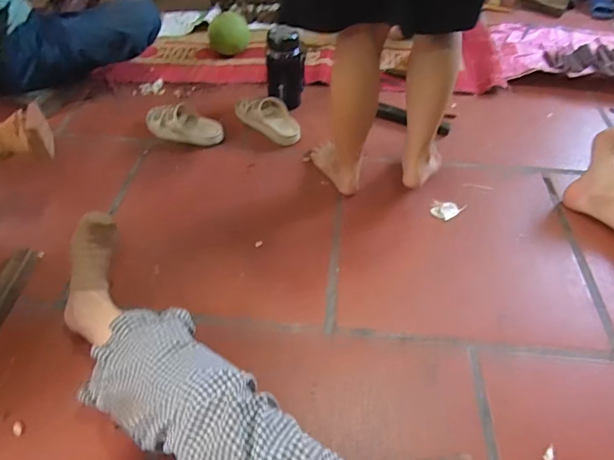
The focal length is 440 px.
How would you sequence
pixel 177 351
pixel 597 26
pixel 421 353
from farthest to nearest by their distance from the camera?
pixel 597 26, pixel 421 353, pixel 177 351

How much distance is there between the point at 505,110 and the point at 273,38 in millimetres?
666

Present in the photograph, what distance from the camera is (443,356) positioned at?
0.76 metres

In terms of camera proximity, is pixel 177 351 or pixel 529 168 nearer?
pixel 177 351

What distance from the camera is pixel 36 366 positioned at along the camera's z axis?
740mm

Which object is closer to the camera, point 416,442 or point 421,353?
point 416,442

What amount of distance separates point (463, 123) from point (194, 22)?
106.3cm

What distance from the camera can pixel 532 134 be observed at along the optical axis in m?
1.17

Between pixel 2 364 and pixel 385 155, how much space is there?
92.5cm

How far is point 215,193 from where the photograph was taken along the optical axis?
40.73 inches

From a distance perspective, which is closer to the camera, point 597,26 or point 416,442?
point 416,442

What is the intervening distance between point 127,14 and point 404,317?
41.91 inches

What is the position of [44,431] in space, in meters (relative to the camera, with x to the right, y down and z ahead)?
(-0.406, 0.312, 0.675)

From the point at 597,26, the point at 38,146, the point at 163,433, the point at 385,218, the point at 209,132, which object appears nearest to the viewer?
the point at 163,433

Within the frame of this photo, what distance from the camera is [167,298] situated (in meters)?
0.86

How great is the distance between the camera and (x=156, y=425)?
55.8 cm

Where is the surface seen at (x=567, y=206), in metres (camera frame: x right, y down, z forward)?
(0.584, -0.053, 0.983)

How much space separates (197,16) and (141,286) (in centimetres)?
123.4

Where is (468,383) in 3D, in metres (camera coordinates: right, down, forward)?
(0.268, 0.254, 0.726)

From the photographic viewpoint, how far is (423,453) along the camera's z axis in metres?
0.66

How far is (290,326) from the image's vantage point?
806 millimetres

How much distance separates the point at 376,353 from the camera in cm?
76.9

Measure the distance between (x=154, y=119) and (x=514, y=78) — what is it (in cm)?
105.3
